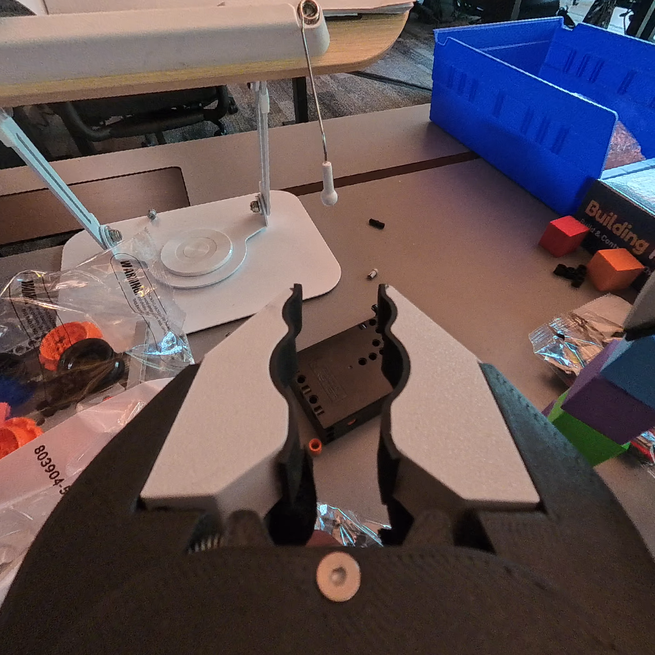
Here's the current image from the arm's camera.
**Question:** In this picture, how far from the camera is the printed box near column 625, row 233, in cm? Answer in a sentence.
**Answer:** From where the picture was taken, the printed box near column 625, row 233 is about 29.4cm away.

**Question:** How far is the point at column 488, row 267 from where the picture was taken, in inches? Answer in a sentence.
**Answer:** The point at column 488, row 267 appears at a camera distance of 12.6in.

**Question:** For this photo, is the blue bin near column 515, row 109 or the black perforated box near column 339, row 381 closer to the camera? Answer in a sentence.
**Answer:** Between the blue bin near column 515, row 109 and the black perforated box near column 339, row 381, the one that comes first in depth is the black perforated box.

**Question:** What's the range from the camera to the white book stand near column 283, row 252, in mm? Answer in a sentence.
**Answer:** From where the picture was taken, the white book stand near column 283, row 252 is about 332mm away.

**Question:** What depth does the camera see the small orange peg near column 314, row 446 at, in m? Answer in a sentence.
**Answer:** Measured from the camera, the small orange peg near column 314, row 446 is 0.220m away.

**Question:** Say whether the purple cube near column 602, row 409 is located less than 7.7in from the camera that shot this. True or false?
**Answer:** True.

